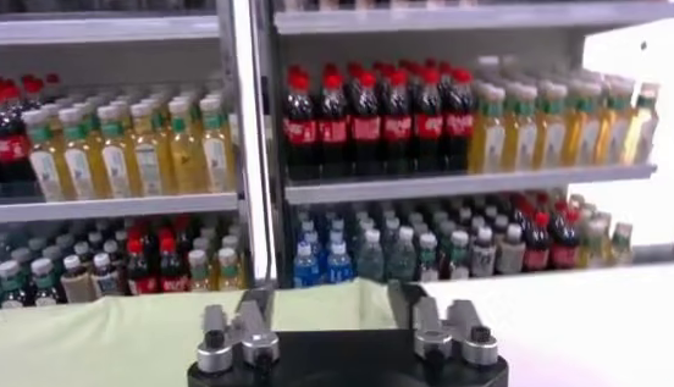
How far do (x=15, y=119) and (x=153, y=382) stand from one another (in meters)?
0.817

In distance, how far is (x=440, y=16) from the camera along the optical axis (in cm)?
83.8

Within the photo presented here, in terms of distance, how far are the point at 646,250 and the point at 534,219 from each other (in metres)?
0.797

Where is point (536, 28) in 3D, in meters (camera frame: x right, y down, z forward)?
(0.579, -0.478, 1.204)

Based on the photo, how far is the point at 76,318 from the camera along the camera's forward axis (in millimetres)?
341

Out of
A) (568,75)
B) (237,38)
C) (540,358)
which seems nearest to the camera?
(540,358)

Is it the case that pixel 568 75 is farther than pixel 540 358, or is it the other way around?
pixel 568 75

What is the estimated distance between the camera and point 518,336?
1.053 feet

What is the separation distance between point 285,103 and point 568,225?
73.5cm

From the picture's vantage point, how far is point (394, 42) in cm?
114.9

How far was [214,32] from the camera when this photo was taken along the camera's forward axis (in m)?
0.800

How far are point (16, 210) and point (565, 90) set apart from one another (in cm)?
121.8

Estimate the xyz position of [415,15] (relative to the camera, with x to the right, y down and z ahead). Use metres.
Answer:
(0.158, -0.358, 0.830)

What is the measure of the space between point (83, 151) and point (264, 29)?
18.25 inches

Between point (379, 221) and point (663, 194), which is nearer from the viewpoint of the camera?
point (379, 221)

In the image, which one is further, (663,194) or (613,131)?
(663,194)

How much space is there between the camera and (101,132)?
0.871 m

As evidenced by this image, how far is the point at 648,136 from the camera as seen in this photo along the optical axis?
3.166ft

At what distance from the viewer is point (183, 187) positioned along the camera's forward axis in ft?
2.907

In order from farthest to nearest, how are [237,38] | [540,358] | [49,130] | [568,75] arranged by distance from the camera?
[568,75] → [49,130] → [237,38] → [540,358]

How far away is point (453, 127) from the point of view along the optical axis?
91.2cm

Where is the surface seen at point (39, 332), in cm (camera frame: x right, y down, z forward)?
(-24.9, 11.6, 32.4)

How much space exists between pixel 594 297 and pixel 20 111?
1049 mm
